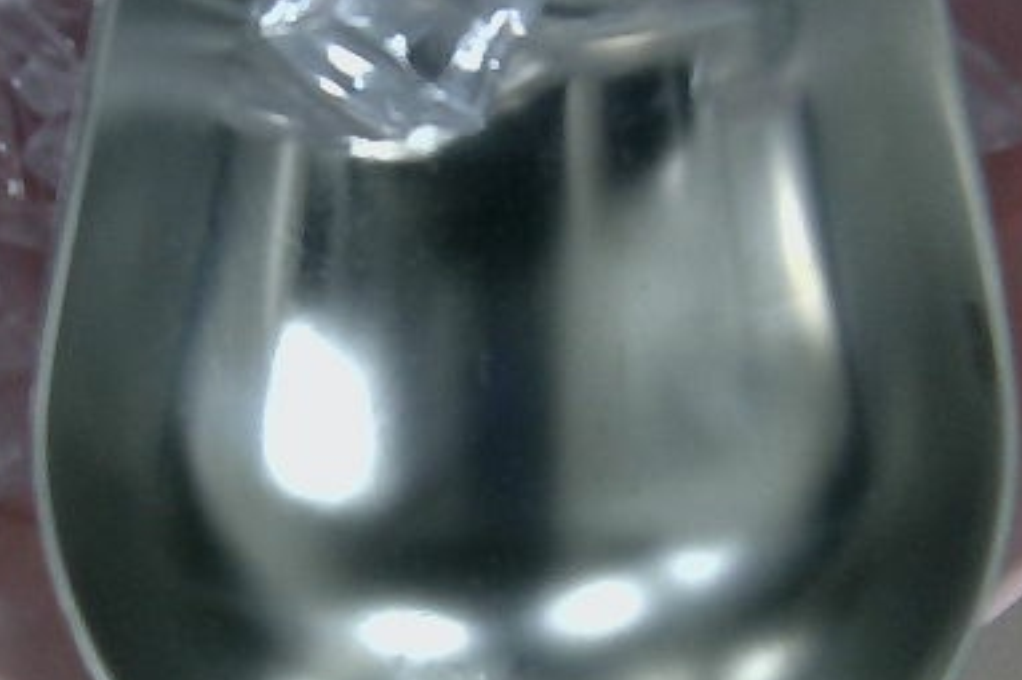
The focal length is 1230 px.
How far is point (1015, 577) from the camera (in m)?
0.147
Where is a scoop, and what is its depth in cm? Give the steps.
Position in the image: (521, 489)
Opposite edges: (41, 456), (1007, 456)
Span in the image = 1007 − 41 = 966 px
Real span ≈ 10.1 cm
Distance from the camera = focal length × real span / span in the image = 1230 × 10.1 / 966 = 12.9 cm
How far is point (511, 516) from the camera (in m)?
0.138
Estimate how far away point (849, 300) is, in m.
0.139
